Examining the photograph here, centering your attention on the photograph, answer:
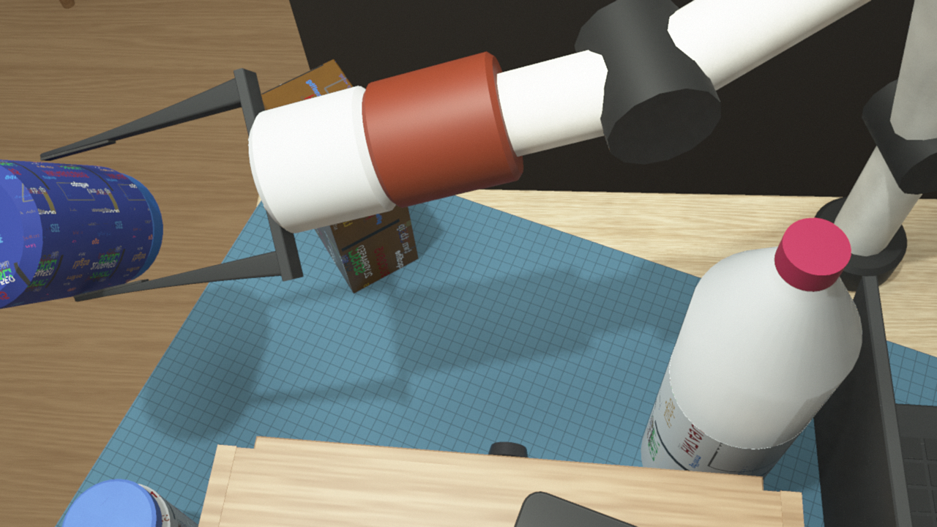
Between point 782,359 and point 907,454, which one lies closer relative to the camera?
point 782,359

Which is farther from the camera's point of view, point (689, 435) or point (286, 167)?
point (689, 435)

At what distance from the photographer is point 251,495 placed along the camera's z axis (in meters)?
0.515

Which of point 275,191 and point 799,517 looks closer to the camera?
point 275,191

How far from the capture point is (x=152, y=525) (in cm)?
56.4

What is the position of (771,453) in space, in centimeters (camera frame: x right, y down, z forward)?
(17.8, 11.2, 54.3)

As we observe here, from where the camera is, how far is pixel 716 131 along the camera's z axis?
1.086 m

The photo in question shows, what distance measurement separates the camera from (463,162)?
44.6 centimetres

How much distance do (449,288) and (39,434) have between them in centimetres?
111.2

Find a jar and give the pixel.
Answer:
(72, 230)

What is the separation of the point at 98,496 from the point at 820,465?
49.2 centimetres

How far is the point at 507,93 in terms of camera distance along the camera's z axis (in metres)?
0.447

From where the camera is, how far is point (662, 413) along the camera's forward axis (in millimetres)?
585

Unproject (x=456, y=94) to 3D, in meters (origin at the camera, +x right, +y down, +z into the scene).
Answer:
(-0.006, -0.081, 0.440)

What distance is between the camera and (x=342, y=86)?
0.672 metres

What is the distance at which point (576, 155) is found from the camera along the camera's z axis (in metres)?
1.144

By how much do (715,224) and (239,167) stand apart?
4.084 feet

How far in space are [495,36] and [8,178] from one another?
0.610 metres
